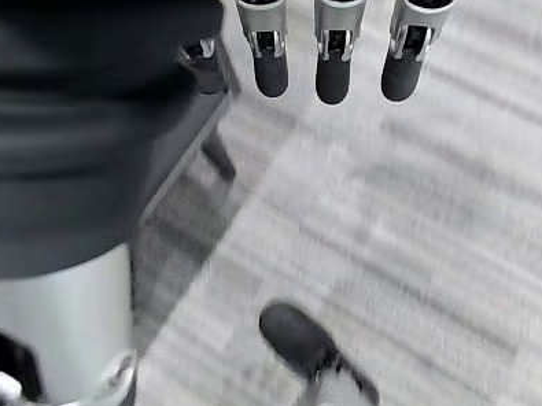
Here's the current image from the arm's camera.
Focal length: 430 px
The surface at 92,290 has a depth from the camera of 3.1 in.
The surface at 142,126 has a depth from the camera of 2.5 in.
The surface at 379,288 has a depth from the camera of 23.4 in.
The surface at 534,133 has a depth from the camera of 24.6 in.
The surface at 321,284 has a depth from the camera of 23.9 in.
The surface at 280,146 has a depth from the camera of 26.3 in.
